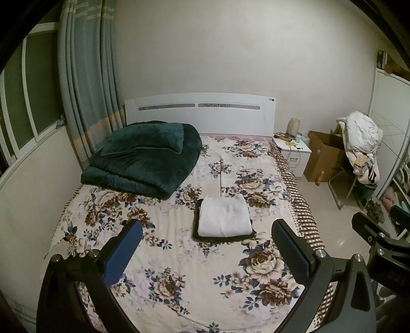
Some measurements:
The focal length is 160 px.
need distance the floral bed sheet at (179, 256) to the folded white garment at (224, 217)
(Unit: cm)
28.7 cm
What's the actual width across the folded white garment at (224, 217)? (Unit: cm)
23.8 cm
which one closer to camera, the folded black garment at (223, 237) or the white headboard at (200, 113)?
the folded black garment
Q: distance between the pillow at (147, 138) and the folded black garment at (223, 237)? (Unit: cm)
87.5 cm
